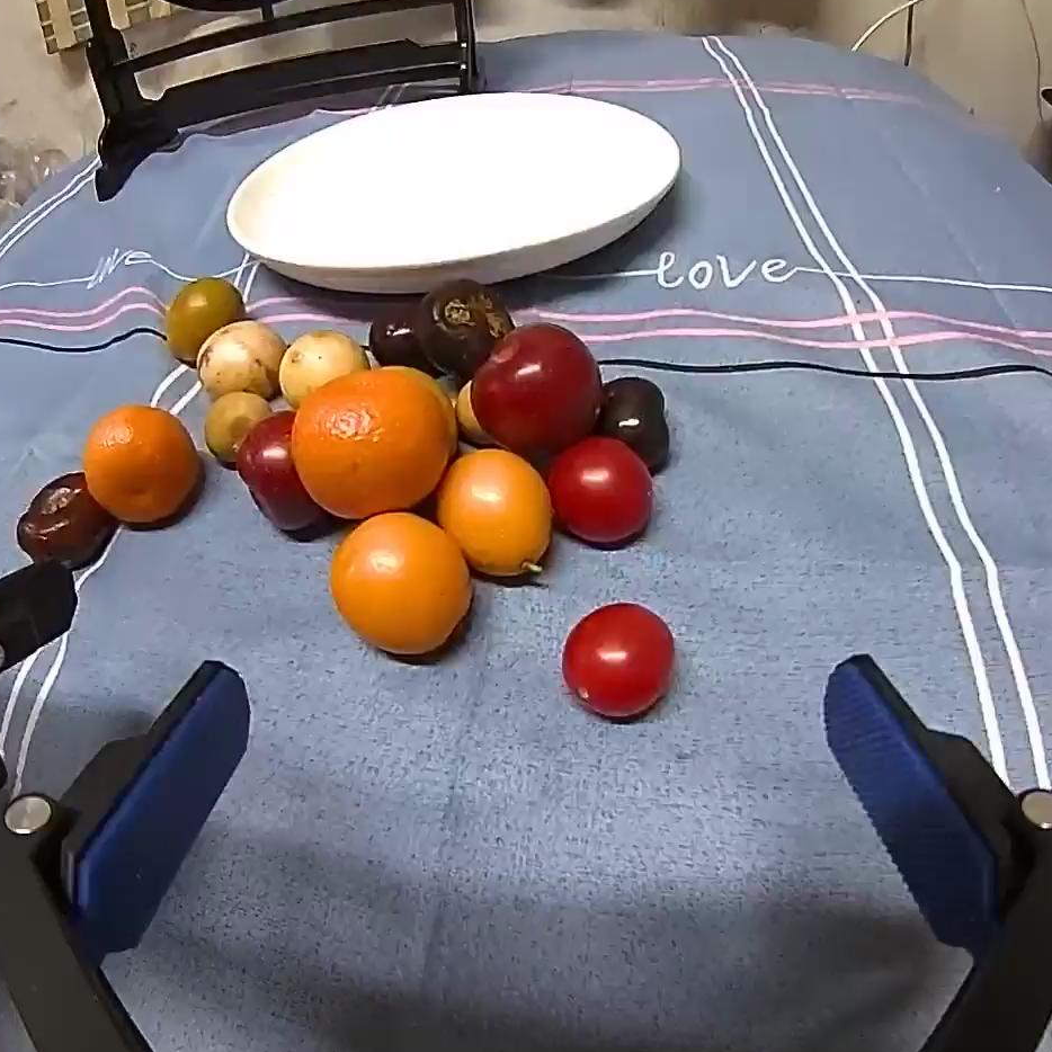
<question>Find the true width of the cherry tomato at <620, 649>. (Unit: cm)</question>
<answer>The true width of the cherry tomato at <620, 649> is 2.8 centimetres.</answer>
<question>Judging by the image, how wide do you think the tangerine at <376, 436> is? (Unit: cm)</question>
<answer>The breadth of the tangerine at <376, 436> is about 4.7 centimetres.</answer>
<question>Along the viewing direction, how far away is the white oval plate? (Unit: cm)</question>
<answer>Along the camera's viewing axis, the white oval plate is 39.5 centimetres out.</answer>
